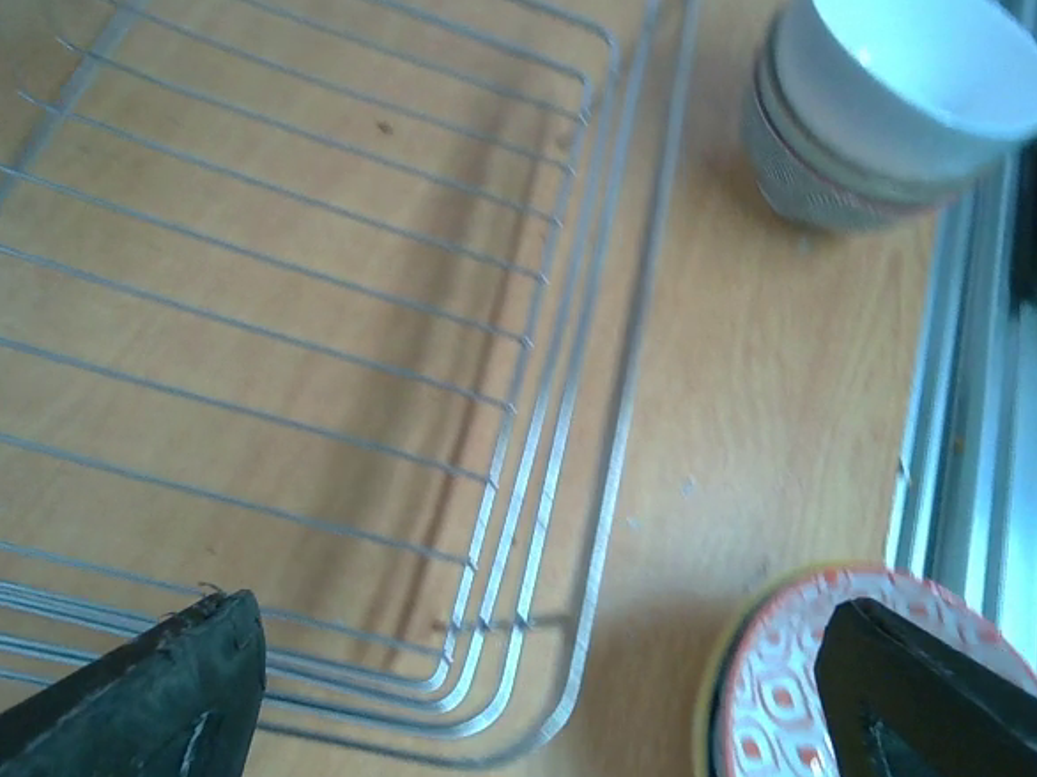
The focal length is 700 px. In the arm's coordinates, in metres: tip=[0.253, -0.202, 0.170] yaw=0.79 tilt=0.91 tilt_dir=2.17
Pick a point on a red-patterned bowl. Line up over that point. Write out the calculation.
Red-patterned bowl: at (781, 735)
Going straight down, the gripper lands at: (428, 680)
Offset right in the image ≈ 0.119 m
Offset up in the image ≈ -0.016 m
Image right, in the arm's axes = (cos(yaw), sin(yaw)) = (cos(0.79), sin(0.79)) = (0.704, 0.710)
Image up, in the arm's axes = (-sin(yaw), cos(yaw)) = (-0.710, 0.704)
Move = offset right * image right + offset up * image up = 0.119 * (0.704, 0.710) + (-0.016) * (-0.710, 0.704) = (0.095, 0.073) m
Target = tip + move = (0.253, -0.202) + (0.095, 0.073) = (0.348, -0.129) m
Length of the move = sqrt(0.095^2 + 0.073^2) = 0.120 m
Lined up before the move (within 0.02 m)? 0.120 >= 0.02, so no
